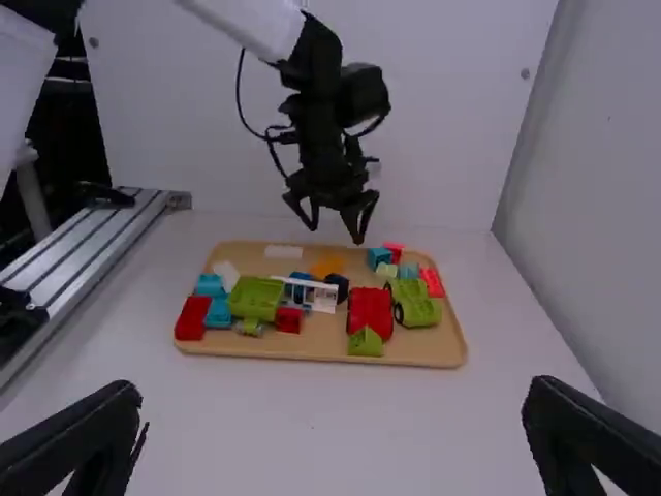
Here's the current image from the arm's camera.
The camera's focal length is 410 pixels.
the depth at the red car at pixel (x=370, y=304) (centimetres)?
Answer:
56.1 centimetres or so.
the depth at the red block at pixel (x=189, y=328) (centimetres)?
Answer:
50.6 centimetres or so.
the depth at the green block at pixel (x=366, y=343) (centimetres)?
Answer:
49.9 centimetres or so.
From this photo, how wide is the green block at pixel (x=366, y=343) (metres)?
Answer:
About 0.040 metres, judging by the image.
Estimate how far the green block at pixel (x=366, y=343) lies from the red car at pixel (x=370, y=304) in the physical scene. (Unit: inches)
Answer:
They're about 3.0 inches apart.
